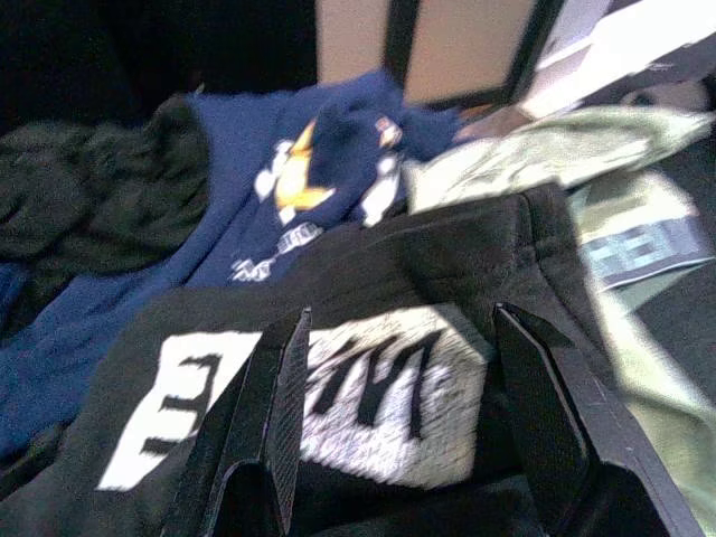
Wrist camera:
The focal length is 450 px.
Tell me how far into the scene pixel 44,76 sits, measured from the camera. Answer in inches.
8.5in.
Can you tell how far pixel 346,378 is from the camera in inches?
5.5in.
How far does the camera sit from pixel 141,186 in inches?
9.3in.
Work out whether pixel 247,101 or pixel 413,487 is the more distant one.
Pixel 247,101.
